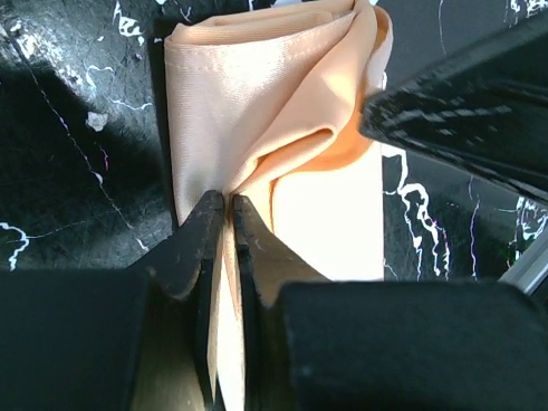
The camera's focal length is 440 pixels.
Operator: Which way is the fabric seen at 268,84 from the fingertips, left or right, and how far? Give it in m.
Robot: That's 0.011 metres to the right.
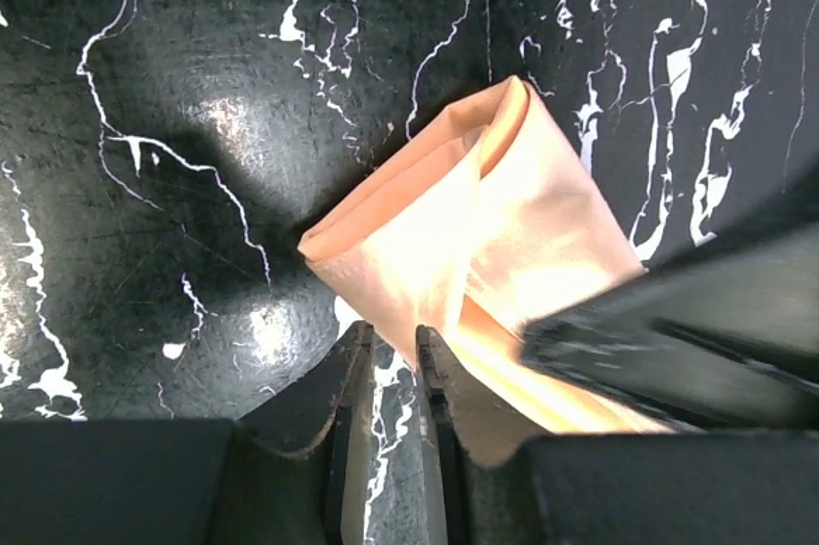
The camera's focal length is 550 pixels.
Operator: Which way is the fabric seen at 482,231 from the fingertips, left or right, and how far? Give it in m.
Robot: That's 0.025 metres to the right.
